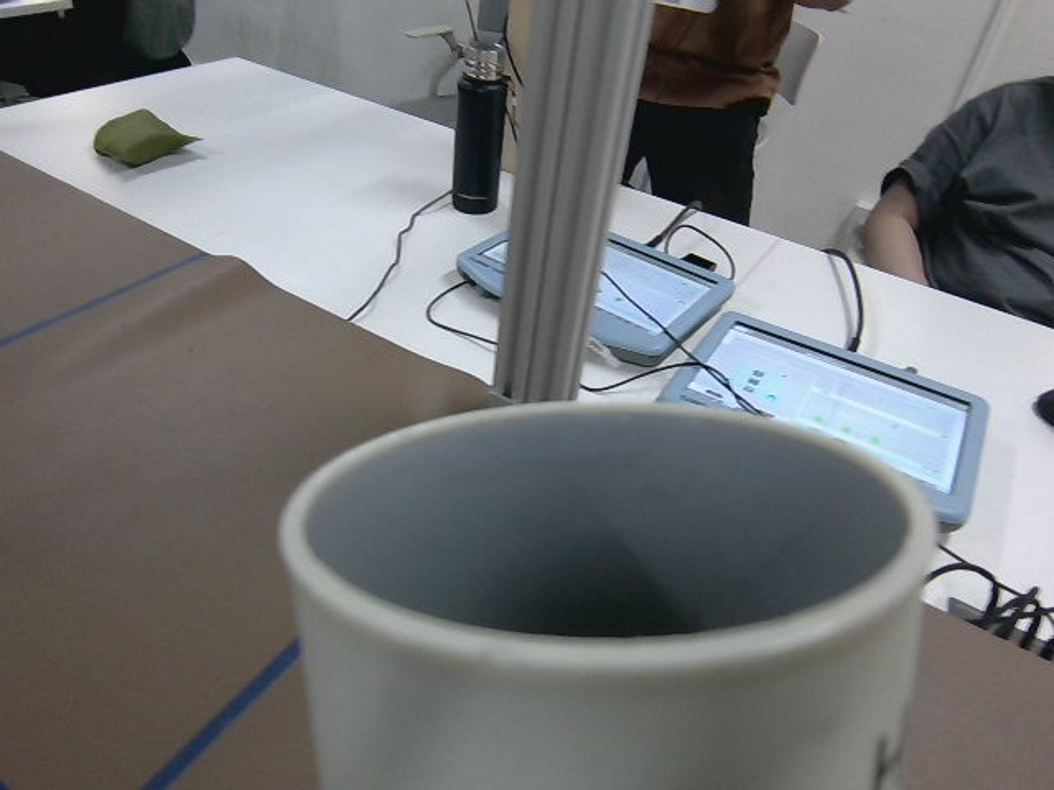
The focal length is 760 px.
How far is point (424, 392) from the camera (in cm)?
62.5
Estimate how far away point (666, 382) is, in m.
0.83
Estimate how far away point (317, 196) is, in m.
1.11
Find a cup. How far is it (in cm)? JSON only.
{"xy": [554, 596], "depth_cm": 14.8}
